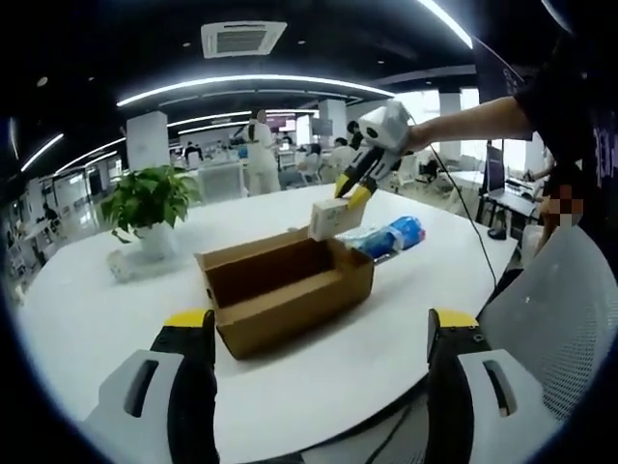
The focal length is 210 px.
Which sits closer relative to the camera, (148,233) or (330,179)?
(148,233)

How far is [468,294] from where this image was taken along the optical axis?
354 millimetres

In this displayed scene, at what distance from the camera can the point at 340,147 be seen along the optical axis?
321.2 centimetres

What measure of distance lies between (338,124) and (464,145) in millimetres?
4359

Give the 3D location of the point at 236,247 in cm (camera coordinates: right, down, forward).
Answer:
(-22.0, 6.2, 51.6)

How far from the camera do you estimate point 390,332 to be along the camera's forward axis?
0.31m

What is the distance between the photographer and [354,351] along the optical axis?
0.911 feet

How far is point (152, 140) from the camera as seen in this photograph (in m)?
3.60

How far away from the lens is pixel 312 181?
10.884 ft

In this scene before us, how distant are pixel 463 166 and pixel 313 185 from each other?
3.55m

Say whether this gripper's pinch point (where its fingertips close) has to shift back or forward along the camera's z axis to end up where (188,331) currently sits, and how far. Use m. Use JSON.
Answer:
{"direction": "back", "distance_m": 0.047}

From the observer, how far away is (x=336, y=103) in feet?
20.83

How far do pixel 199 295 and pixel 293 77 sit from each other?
16.074 feet

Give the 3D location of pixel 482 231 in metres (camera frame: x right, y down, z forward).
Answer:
(0.654, 0.027, 0.625)

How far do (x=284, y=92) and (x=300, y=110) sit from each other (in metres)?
1.30

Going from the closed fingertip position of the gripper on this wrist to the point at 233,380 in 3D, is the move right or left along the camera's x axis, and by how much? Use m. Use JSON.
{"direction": "left", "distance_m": 0.125}

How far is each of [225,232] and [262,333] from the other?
0.53m

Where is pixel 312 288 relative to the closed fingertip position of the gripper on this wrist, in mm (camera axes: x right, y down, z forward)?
(-10, 86, 301)

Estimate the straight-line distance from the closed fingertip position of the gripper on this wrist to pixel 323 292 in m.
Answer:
0.20

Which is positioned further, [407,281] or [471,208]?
[471,208]

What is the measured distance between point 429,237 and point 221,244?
69.8cm

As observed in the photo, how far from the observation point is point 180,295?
386mm

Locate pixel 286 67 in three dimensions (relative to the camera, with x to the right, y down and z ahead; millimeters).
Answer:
(-702, -3439, 3464)

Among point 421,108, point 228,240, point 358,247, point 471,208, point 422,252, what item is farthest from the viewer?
point 421,108

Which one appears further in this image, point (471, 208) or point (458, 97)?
point (458, 97)

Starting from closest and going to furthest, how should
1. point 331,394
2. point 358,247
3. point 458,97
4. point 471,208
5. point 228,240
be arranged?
1. point 331,394
2. point 358,247
3. point 228,240
4. point 471,208
5. point 458,97

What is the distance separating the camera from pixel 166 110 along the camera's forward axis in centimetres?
389.8
